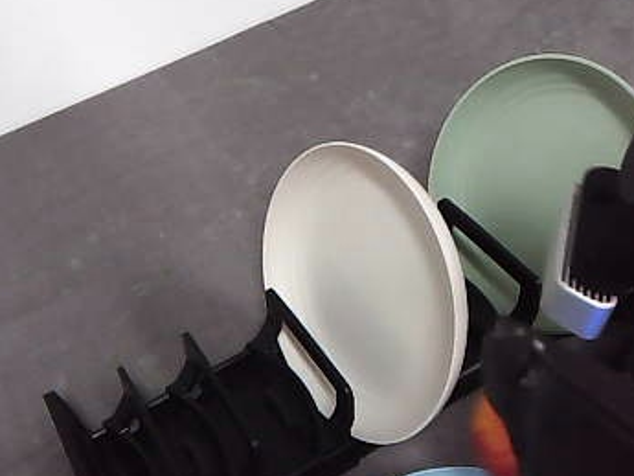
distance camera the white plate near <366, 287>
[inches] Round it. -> 23 in.
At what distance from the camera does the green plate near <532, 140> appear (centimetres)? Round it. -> 64 cm.
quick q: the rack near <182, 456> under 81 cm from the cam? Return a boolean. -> True
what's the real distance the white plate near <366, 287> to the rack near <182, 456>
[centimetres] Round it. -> 17 cm.
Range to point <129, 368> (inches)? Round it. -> 26 in.
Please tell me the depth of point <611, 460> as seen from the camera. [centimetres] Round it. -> 10 cm.
